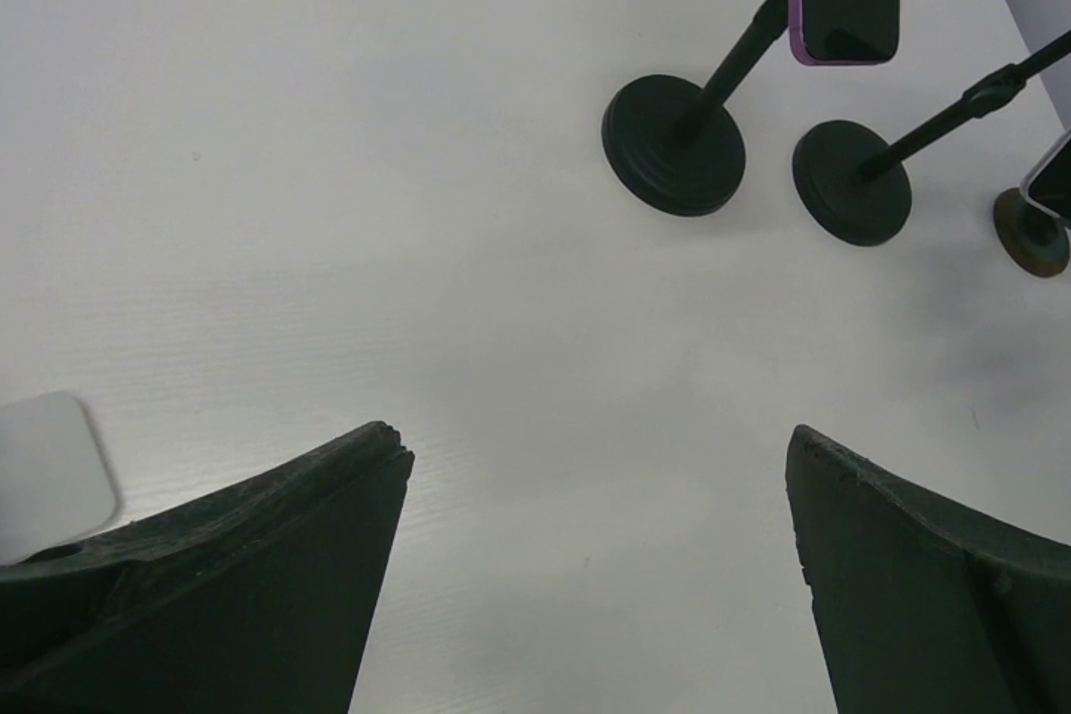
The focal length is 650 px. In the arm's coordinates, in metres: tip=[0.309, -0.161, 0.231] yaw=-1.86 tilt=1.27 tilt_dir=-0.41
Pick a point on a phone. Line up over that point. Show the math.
Phone: at (842, 30)
Going straight down, the gripper lands at: (457, 529)
Gap right in the image ≈ 0.132 m
Gap up in the image ≈ 0.215 m
Image right, in the arm's axes = (cos(yaw), sin(yaw)) = (cos(-1.86), sin(-1.86)) = (-0.285, -0.958)
Image up, in the arm's axes = (-sin(yaw), cos(yaw)) = (0.958, -0.285)
Move = gap right × image right + gap up × image up = 0.132 × (-0.285, -0.958) + 0.215 × (0.958, -0.285) = (0.168, -0.188) m
New position = tip + move = (0.309, -0.161) + (0.168, -0.188) = (0.477, -0.349) m
Length of the move = √(0.168² + (-0.188)²) = 0.252 m
Lined up already (within 0.02 m)? 0.252 ≥ 0.02, so no
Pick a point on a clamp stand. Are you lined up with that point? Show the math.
Clamp stand: at (671, 133)
Going straight down, the gripper lands at: (457, 529)
Gap right in the image ≈ 0.122 m
Gap up in the image ≈ 0.277 m
Image right, in the arm's axes = (cos(yaw), sin(yaw)) = (cos(-1.86), sin(-1.86)) = (-0.285, -0.958)
Image up, in the arm's axes = (-sin(yaw), cos(yaw)) = (0.958, -0.285)
Move = gap right × image right + gap up × image up = 0.122 × (-0.285, -0.958) + 0.277 × (0.958, -0.285) = (0.231, -0.196) m
New position = tip + move = (0.309, -0.161) + (0.231, -0.196) = (0.540, -0.357) m
Length of the move = √(0.231² + (-0.196)²) = 0.303 m
Lined up (within 0.02 m)? 0.303 ≥ 0.02, so no
